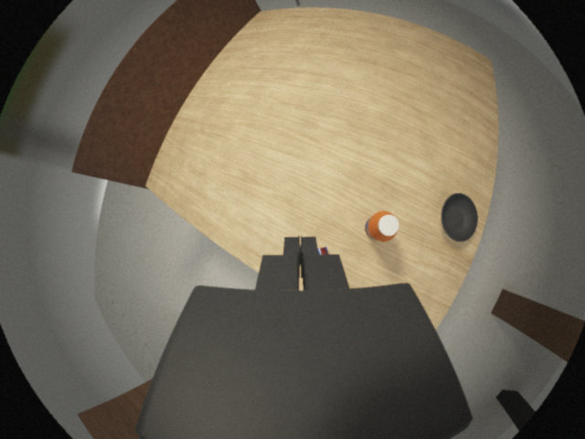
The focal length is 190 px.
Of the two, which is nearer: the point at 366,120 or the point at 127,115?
the point at 366,120

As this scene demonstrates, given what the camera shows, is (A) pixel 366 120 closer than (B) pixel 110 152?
Yes

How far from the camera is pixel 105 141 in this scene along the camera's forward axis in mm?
404

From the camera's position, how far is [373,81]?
0.407m

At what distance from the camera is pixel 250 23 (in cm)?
58.1

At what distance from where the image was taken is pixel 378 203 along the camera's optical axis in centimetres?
39.3

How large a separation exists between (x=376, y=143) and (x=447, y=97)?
0.972 ft

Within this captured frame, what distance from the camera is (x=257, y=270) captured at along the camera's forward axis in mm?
466

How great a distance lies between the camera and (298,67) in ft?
1.566

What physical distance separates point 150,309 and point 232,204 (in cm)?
260.3

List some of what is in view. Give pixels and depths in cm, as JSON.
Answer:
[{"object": "bottle", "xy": [385, 226], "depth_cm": 25.5}, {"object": "bowl", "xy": [459, 217], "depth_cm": 32.7}]

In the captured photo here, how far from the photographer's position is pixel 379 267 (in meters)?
0.382

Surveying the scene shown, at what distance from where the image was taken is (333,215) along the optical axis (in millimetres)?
421

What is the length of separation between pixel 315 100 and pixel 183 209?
0.523m

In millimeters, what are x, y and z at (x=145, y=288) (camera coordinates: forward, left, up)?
(1959, 1979, -931)

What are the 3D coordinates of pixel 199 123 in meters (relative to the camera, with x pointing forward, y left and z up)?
(0.575, 0.332, 0.345)

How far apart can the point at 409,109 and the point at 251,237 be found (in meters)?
0.531
